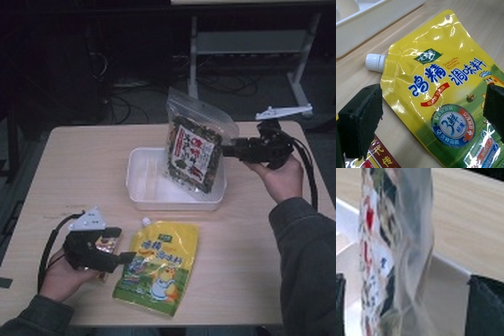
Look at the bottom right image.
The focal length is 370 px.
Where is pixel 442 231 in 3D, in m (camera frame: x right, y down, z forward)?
(0.022, -0.022, 0.410)

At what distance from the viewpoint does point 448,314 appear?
0.28 metres

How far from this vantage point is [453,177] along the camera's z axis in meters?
0.48

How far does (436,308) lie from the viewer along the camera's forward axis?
28.5 cm

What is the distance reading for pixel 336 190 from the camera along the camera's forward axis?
1.614 feet

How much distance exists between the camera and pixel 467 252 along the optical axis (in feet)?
1.26

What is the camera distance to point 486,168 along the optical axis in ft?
5.21

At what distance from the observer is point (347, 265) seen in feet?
1.04

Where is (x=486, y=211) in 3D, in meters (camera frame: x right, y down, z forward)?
(0.071, -0.044, 0.426)

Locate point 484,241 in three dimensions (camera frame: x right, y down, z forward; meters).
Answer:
(0.064, -0.010, 0.392)

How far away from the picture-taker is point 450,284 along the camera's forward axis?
0.26 m

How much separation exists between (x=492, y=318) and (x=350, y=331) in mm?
255

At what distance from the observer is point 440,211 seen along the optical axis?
436 mm
